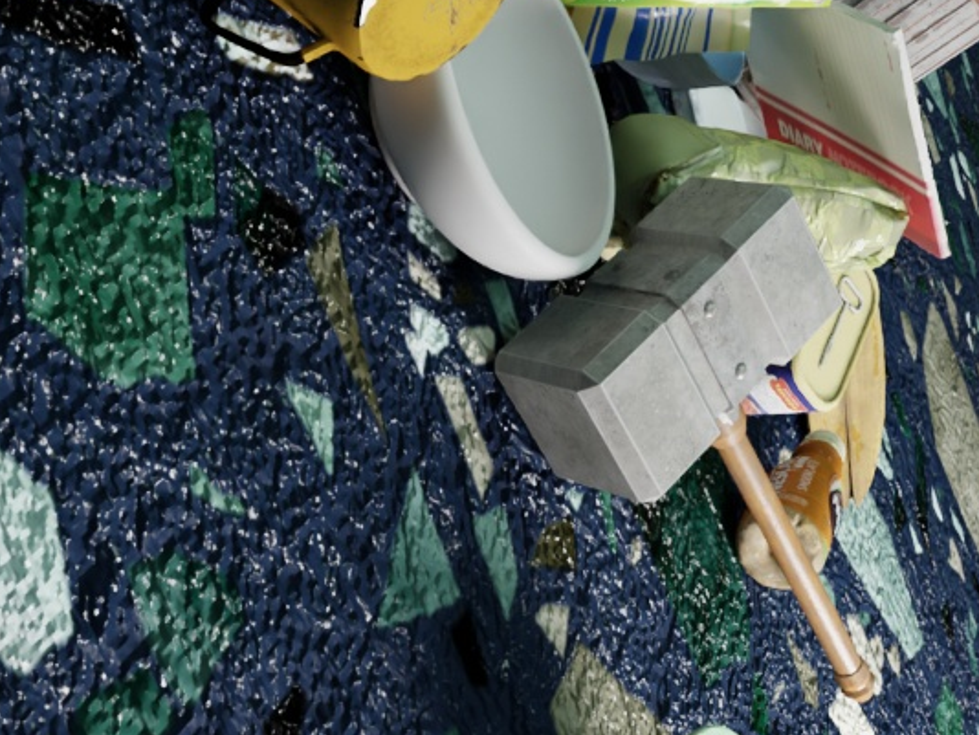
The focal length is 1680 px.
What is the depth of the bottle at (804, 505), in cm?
112.6
